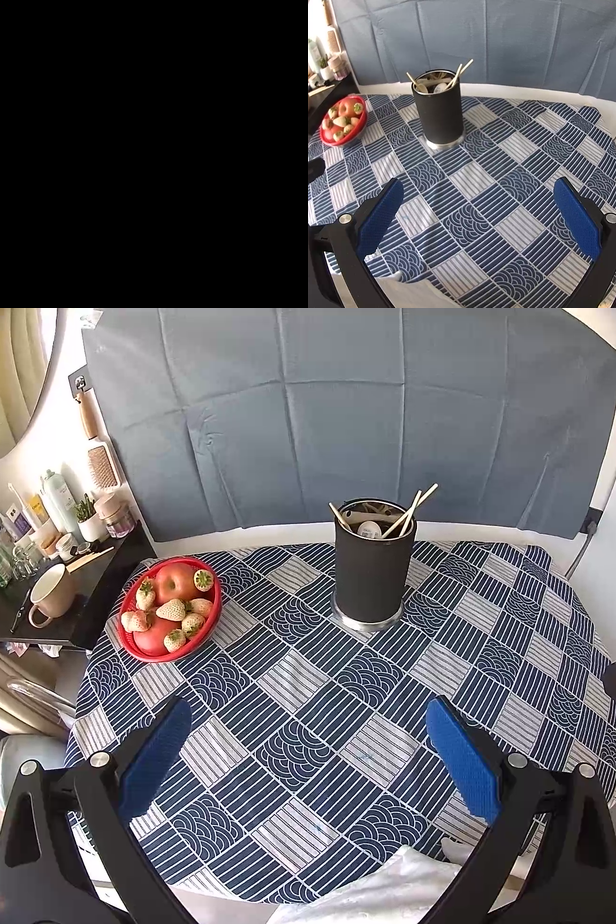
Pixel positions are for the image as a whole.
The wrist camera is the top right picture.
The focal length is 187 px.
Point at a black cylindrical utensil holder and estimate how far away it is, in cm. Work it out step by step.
Pixel: (440, 113)
Edge pixels: (419, 118), (462, 112)
Apparent size = √((462 - 419)² + (118 - 112)²) = 43 px
True size ≈ 9.8 cm
Distance = focal length · true size / apparent size = 187 · 9.8 / 43 = 42.6 cm
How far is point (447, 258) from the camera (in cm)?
27.7
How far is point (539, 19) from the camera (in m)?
0.441
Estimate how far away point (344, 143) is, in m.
0.411
